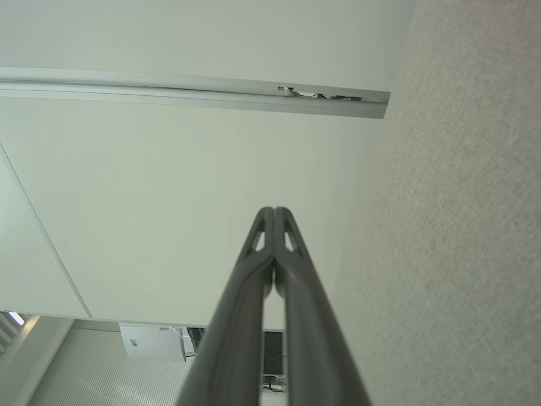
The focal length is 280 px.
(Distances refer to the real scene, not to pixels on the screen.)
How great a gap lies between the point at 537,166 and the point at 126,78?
2.395 ft

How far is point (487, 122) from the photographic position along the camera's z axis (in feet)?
0.552

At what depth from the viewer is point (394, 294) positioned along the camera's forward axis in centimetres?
27.8

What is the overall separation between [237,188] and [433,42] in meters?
0.610

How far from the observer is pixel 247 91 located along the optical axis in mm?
638

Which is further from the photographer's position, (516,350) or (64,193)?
(64,193)

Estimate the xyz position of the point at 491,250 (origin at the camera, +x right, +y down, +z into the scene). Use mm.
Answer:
(133, 29, 160)

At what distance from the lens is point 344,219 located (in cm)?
84.4

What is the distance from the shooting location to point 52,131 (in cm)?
70.6

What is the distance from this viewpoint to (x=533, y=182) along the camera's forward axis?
13.4cm

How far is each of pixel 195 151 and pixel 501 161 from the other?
2.198 ft

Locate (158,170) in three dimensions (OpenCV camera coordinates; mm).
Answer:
(-310, -92, 767)

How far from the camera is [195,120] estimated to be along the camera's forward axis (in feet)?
2.218

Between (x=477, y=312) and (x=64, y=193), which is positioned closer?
(x=477, y=312)

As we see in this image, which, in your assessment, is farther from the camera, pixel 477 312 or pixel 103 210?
pixel 103 210

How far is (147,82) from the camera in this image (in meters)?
0.631

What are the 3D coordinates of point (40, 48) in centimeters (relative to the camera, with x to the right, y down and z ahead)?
(-50.3, -33.8, 58.9)

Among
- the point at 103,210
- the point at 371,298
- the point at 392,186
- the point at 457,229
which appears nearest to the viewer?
the point at 457,229

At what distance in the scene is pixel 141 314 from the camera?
1.220 m

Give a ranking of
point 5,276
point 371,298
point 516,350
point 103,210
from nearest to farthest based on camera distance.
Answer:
point 516,350 < point 371,298 < point 103,210 < point 5,276

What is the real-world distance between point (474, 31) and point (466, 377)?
0.782ft

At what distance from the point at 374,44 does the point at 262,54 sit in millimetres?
235

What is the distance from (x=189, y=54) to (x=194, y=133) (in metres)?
0.180
